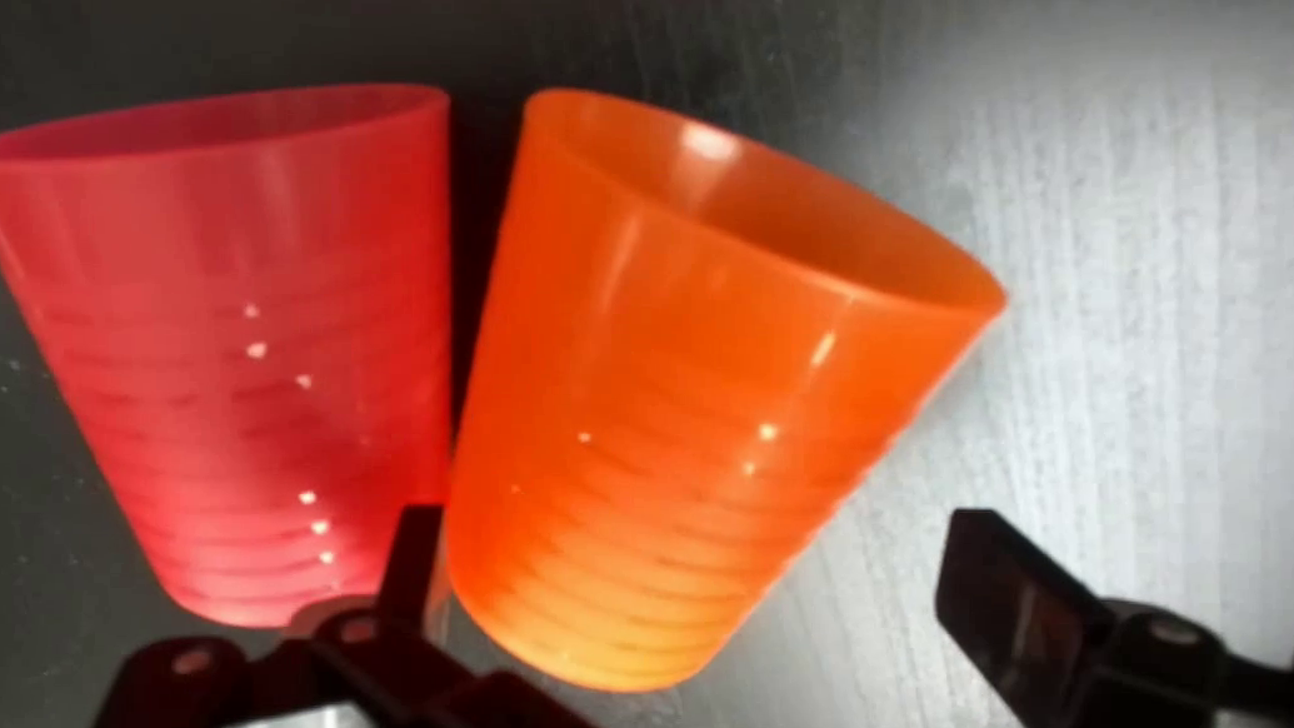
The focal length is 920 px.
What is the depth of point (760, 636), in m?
0.212
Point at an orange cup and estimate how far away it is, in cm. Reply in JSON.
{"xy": [737, 317], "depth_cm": 11.2}
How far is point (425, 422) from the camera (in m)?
0.163
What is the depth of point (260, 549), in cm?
15.4
